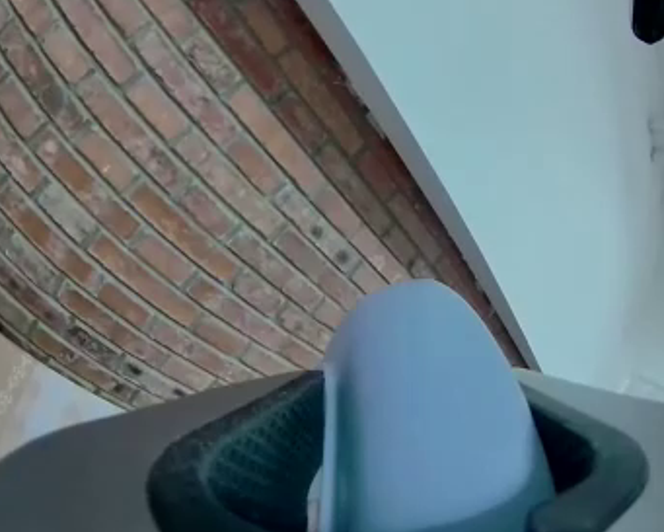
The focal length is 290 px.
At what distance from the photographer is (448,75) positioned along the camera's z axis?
454 mm

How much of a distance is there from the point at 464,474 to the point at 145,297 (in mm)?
645

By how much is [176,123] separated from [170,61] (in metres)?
0.111

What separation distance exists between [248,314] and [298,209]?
9.98 inches

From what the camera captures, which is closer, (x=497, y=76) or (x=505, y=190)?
(x=497, y=76)

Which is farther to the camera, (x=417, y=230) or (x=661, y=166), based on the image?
(x=661, y=166)

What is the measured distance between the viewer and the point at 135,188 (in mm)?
493

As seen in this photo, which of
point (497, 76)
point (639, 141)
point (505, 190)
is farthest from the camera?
point (639, 141)

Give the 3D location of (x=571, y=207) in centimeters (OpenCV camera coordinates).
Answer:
(81.0, -18.7, 77.6)

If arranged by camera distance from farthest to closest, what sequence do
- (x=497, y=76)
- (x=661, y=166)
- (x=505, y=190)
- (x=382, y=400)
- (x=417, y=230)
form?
(x=661, y=166) → (x=417, y=230) → (x=505, y=190) → (x=497, y=76) → (x=382, y=400)

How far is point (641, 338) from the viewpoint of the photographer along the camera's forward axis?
196.2cm

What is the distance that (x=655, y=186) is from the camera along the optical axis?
3.933ft

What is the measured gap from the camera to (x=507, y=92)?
514 mm

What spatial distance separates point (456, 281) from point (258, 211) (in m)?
0.640

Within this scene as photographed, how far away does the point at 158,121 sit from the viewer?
1.530ft

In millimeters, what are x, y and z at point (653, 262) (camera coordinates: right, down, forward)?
(2757, 60, 1622)

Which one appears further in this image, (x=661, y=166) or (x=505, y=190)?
(x=661, y=166)

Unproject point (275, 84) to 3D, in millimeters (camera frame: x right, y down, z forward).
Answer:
(-121, -338, 506)

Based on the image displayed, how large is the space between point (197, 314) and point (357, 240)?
1.258ft

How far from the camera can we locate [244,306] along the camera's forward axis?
0.648m

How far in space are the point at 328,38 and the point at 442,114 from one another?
25.9cm

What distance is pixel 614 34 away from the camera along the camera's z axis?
57.9cm

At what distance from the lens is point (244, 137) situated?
52.6 cm
